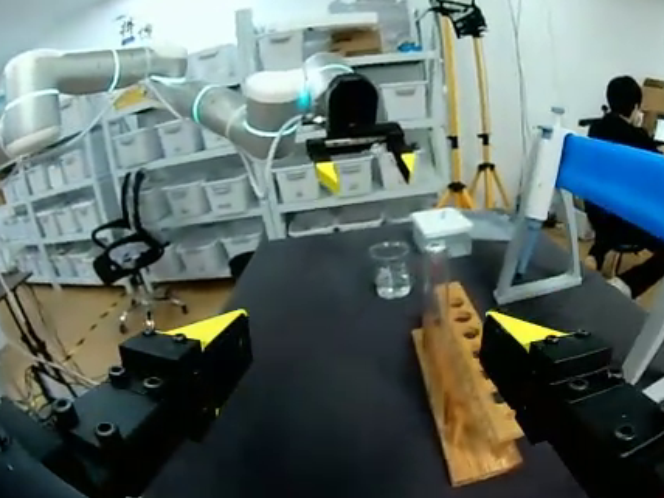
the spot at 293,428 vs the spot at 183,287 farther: spot at 183,287
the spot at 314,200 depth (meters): 2.02
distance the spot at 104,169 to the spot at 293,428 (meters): 2.61
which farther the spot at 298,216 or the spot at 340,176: spot at 298,216
